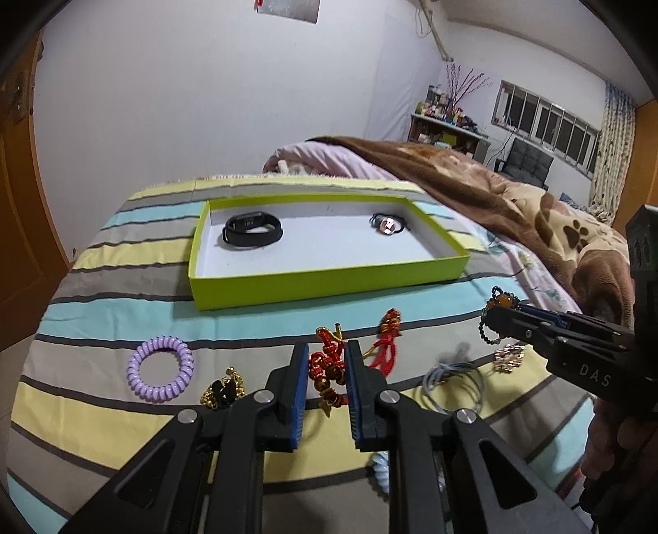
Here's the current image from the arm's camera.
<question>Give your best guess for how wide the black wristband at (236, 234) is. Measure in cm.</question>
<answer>6.5 cm.</answer>
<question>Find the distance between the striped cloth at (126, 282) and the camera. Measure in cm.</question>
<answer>19.6 cm.</answer>
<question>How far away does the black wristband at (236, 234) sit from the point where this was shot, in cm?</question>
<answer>24.7 cm.</answer>
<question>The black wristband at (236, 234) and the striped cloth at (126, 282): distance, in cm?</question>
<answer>12.9 cm.</answer>
